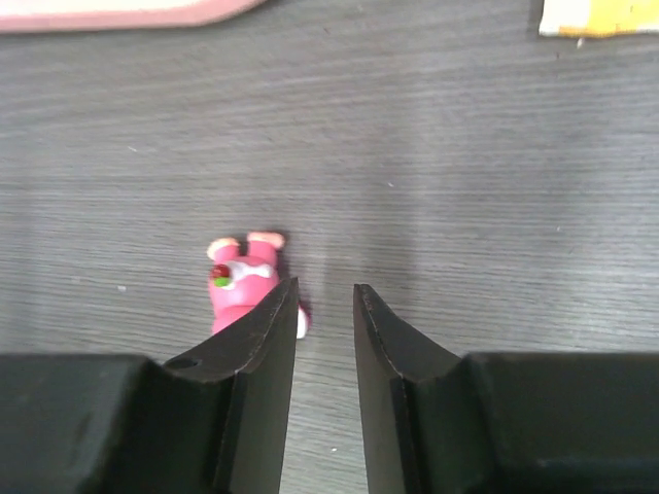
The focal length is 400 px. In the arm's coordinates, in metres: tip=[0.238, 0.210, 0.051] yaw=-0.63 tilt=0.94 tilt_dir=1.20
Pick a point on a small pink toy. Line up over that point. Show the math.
Small pink toy: pixel (241, 280)
Going straight down, the gripper lands at: (352, 287)
Offset right in the image ~ -0.042 m
Offset up in the image ~ 0.003 m
Image right, in the arm's axes = (cos(yaw), sin(yaw)) = (cos(-0.63), sin(-0.63)) = (0.808, -0.589)
Image up, in the arm's axes = (-sin(yaw), cos(yaw)) = (0.589, 0.808)
Move = offset right * image right + offset up * image up = -0.042 * (0.808, -0.589) + 0.003 * (0.589, 0.808) = (-0.032, 0.027) m
Goal = tip + move = (0.238, 0.210) + (-0.032, 0.027) = (0.206, 0.237) m
Length of the move = sqrt((-0.032)**2 + 0.027**2) = 0.042 m
Lined up before moving (within 0.02 m)? 0.042 >= 0.02, so no
